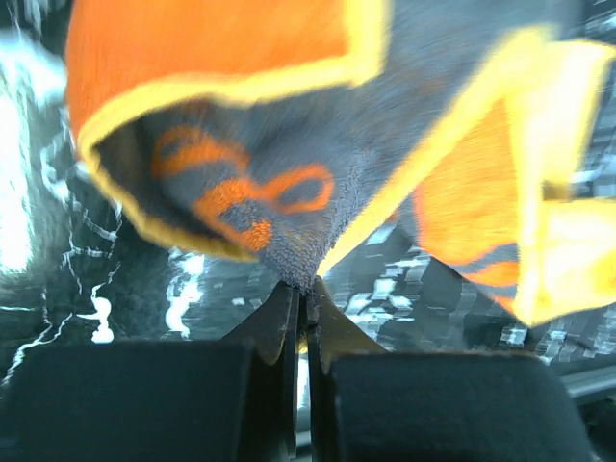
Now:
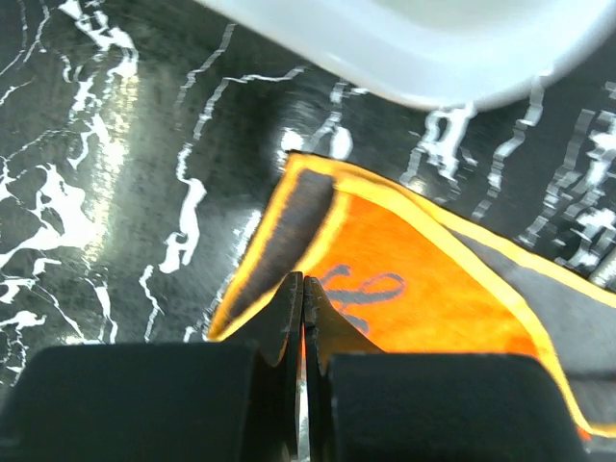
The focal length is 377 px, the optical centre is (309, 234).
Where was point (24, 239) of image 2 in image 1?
out of view
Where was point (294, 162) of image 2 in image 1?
out of view
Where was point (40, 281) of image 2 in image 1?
out of view
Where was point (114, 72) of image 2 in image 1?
out of view
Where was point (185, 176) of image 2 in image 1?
out of view
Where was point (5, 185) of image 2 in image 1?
out of view
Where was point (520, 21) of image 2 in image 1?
out of view
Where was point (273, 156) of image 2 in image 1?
out of view
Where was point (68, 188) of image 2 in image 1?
out of view
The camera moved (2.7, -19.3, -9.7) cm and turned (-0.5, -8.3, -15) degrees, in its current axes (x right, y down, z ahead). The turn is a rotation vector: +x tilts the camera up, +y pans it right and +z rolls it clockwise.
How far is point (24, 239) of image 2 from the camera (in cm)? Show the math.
In image 1: out of view, so can't triangulate
Depth by eye: about 17.1 cm
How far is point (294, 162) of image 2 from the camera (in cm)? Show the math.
In image 1: out of view, so can't triangulate
Depth by eye: about 18.0 cm
